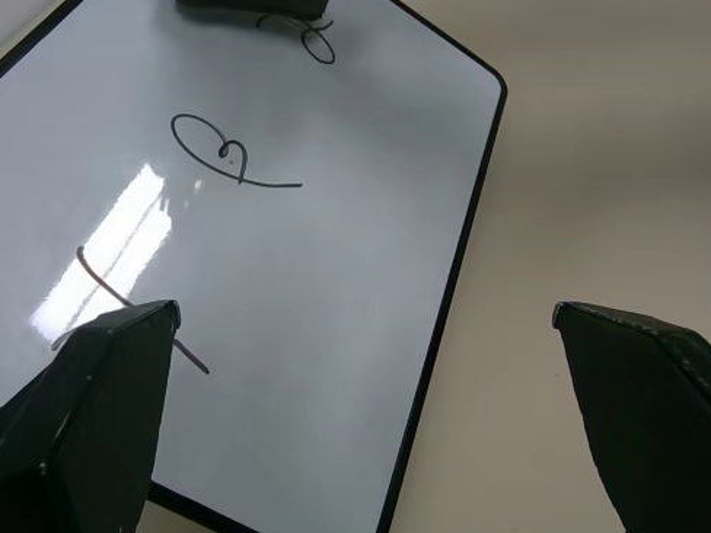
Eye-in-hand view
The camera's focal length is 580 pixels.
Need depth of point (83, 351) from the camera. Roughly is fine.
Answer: approximately 72 millimeters
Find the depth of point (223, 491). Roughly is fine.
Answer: approximately 178 millimeters
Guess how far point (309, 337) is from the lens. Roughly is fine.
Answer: approximately 217 millimeters
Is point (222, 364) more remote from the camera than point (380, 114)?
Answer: nope
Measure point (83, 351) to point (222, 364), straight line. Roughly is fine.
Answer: approximately 126 millimeters
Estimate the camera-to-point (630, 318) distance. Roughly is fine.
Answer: approximately 90 millimeters
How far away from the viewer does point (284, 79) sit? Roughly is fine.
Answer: approximately 263 millimeters
